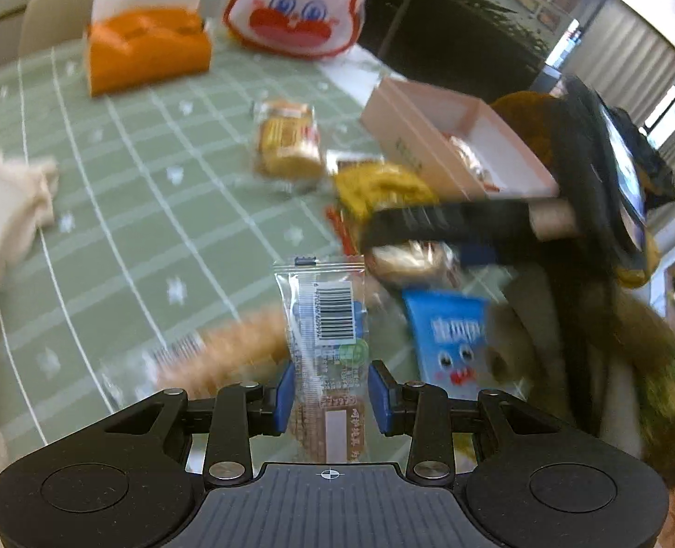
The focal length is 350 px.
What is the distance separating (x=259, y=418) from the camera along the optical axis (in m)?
0.092

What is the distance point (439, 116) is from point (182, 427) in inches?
19.27

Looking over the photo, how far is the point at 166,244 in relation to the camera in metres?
0.223

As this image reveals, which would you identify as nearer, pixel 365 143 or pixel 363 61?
pixel 365 143

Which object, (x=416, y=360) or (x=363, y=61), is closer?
(x=416, y=360)

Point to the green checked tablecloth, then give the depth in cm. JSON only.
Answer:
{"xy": [141, 188], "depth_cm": 24.1}

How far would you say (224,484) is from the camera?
5.4 cm

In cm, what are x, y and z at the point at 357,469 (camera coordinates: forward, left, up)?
(6.1, -0.4, -3.8)

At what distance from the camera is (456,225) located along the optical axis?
6.21 inches

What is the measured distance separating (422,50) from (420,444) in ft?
7.970

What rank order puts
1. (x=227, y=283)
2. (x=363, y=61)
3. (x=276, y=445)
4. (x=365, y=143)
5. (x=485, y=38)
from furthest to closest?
(x=485, y=38), (x=363, y=61), (x=365, y=143), (x=227, y=283), (x=276, y=445)

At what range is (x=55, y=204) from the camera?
8.04 inches

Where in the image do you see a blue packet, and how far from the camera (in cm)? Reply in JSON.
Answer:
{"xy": [448, 341], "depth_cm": 23.9}

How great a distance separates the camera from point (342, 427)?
0.433ft

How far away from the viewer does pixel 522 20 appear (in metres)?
1.519

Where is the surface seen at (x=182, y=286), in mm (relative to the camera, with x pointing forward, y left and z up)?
(212, 102, -8)

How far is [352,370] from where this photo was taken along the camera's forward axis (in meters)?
0.140

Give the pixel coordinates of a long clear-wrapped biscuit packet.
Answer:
(327, 313)

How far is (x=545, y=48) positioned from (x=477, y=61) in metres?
0.475

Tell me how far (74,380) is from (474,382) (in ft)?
0.862
